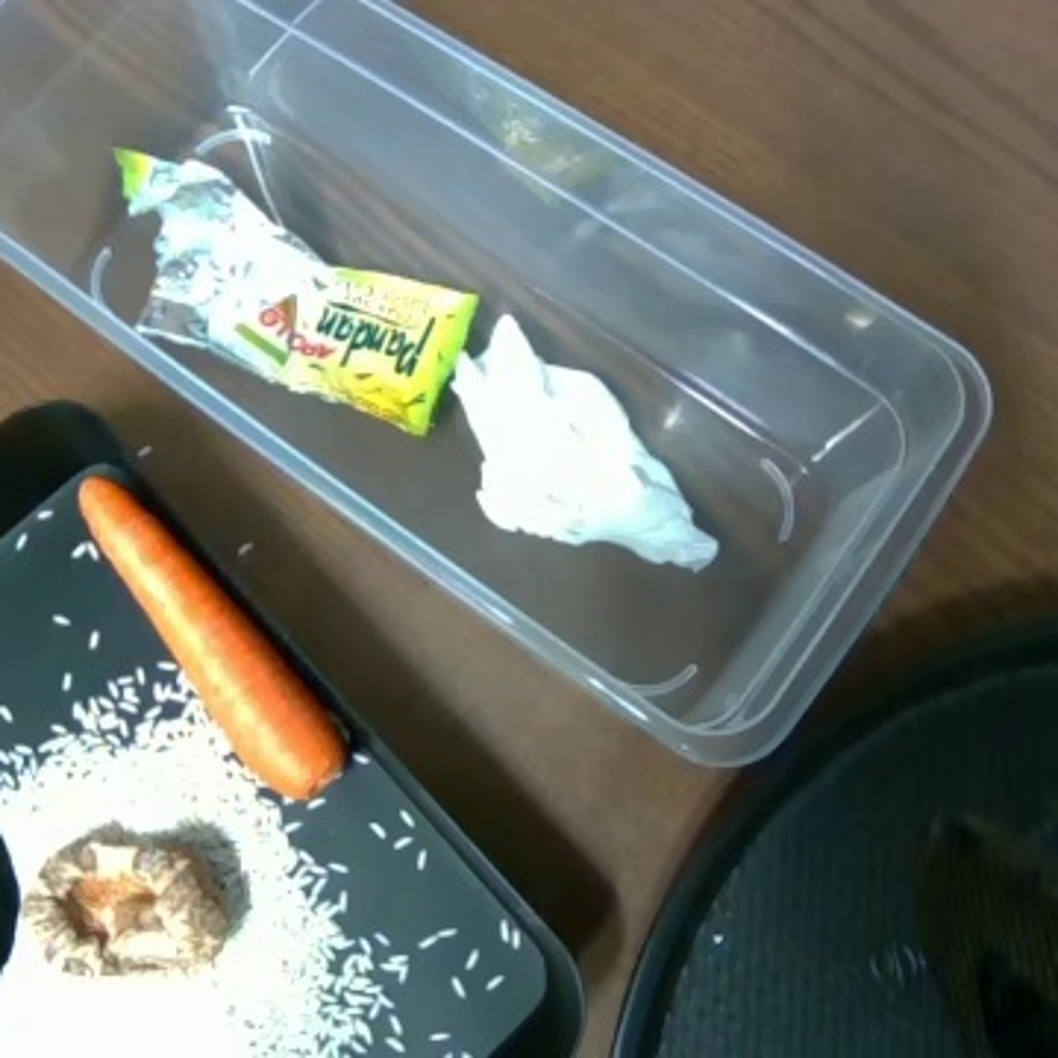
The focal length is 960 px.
Can the hand, opened 4 centimeters, get around the carrot? True or false? Answer: True.
Say the depth of the carrot. Use centimeters. Round it. Answer: Approx. 31 centimeters.
What is the depth value of the white tissue, in centimeters? Round it. Answer: Approx. 32 centimeters.
